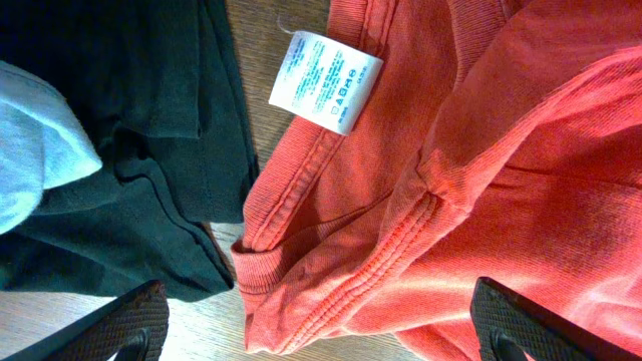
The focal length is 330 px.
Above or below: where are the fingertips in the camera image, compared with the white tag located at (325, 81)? below
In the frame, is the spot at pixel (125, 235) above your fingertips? yes
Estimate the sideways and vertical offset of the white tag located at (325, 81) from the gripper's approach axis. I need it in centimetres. 0.2 centimetres right, 5.1 centimetres up
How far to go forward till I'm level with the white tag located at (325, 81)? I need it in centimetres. 6.4 centimetres
